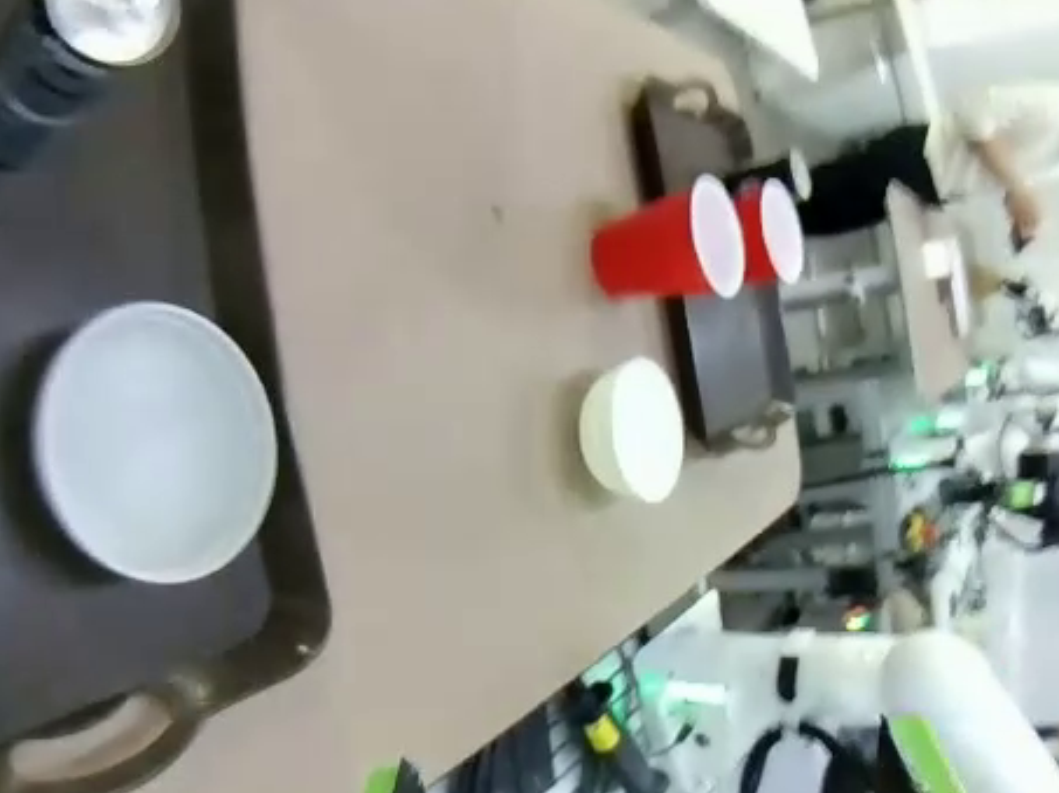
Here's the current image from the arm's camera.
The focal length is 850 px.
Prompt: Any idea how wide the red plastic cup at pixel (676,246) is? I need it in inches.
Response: 3.4 in

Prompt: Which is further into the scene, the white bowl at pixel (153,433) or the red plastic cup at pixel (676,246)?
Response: the red plastic cup

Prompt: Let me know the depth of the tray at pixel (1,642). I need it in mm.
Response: 287 mm

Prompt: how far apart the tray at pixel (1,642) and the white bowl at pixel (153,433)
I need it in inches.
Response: 4.7 in

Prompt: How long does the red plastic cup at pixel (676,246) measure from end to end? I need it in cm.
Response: 13.5 cm

